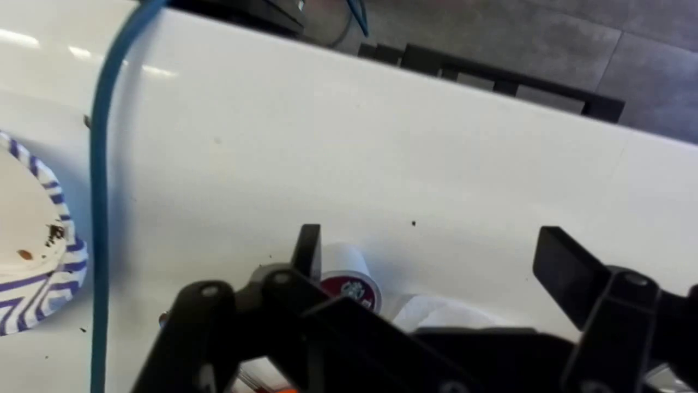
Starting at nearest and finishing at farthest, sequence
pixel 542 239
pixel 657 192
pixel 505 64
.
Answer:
pixel 542 239 < pixel 657 192 < pixel 505 64

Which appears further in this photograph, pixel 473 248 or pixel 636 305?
pixel 473 248

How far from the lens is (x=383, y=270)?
11.36 inches

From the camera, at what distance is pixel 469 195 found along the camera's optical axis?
0.888ft

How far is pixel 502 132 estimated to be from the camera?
10.07 inches

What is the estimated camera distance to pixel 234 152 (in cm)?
25.3

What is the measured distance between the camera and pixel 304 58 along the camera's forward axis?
23.5 cm

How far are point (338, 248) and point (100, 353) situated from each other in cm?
17.3

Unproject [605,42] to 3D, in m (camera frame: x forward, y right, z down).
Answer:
(1.051, 0.668, -0.409)

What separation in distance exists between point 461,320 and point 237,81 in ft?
0.756

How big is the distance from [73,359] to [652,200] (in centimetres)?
44.0

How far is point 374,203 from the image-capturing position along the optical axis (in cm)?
26.9

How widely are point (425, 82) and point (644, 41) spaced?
3.758ft

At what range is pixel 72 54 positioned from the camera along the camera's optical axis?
22.8cm

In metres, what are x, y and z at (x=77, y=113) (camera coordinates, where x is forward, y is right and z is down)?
(0.240, -0.163, -0.050)

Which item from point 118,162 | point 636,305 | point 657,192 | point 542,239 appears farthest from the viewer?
point 657,192

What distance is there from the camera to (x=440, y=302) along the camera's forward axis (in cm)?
29.9

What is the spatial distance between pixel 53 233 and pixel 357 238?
0.664ft

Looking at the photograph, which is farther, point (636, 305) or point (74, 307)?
point (74, 307)

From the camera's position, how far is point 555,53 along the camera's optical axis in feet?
3.465

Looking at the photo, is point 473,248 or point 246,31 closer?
point 246,31

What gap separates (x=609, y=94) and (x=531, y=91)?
0.918m

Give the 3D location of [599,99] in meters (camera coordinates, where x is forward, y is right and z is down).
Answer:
(0.375, 0.233, -0.093)
